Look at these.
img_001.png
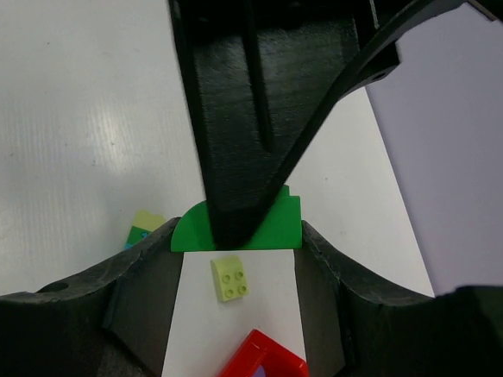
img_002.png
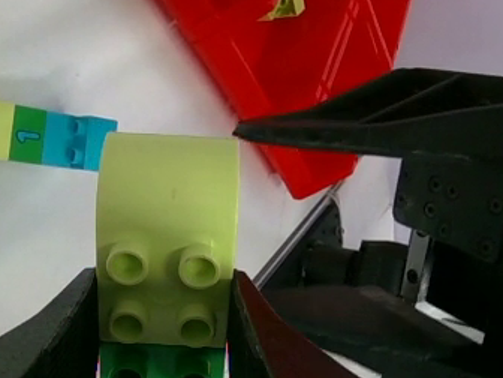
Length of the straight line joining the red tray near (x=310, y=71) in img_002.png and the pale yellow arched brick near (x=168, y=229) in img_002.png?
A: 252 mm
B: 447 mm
B

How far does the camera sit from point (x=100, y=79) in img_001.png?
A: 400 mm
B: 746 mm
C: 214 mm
A

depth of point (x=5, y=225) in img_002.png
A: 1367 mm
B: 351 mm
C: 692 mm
B

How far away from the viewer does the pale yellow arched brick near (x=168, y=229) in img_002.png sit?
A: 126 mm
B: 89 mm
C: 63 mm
A

